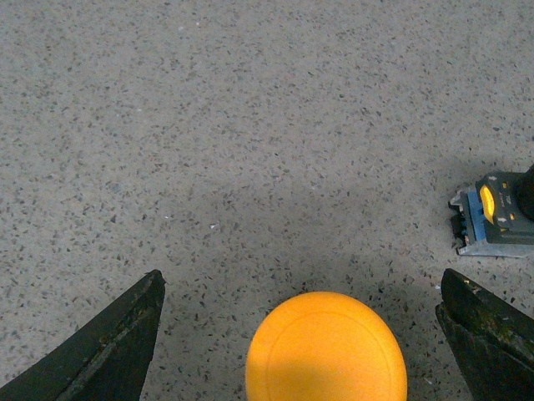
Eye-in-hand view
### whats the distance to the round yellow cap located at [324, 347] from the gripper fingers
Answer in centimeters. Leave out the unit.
2.7

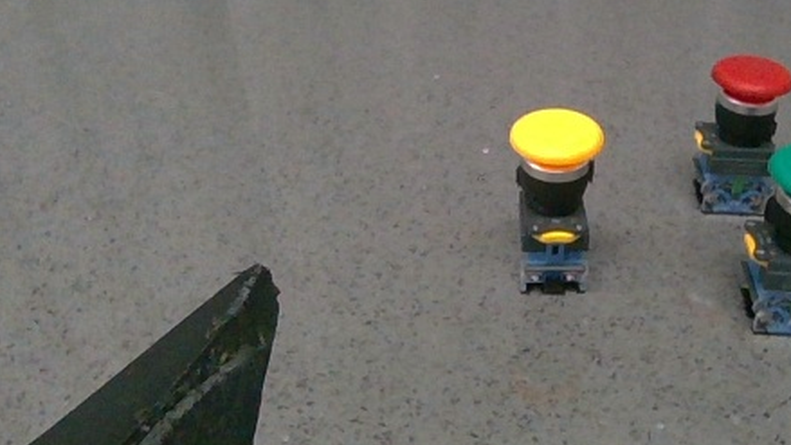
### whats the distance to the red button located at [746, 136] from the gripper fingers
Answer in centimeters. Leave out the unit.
27.2

